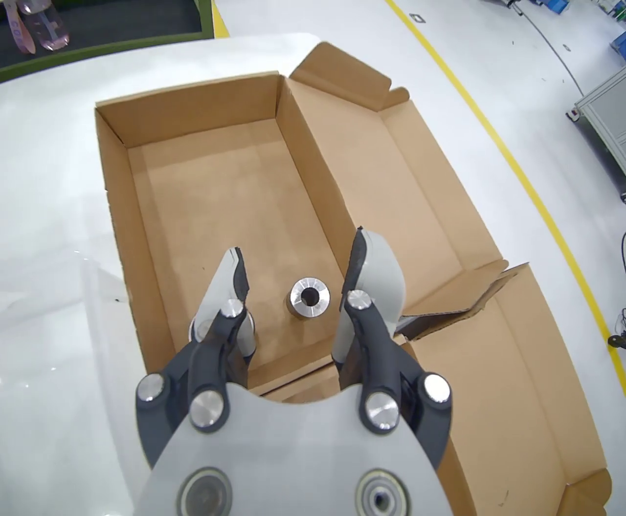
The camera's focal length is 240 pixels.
Point <500, 342> vs point <277, 66>: is the first one farther from the camera? -> Nope
Give me the range from the camera to point <235, 119>. Measure in mm. -> 314
how about point <448, 146>, is it farther than 3000 mm from the camera -> Nope
How much distance separates the camera from point <437, 42> (mm)? -> 1630
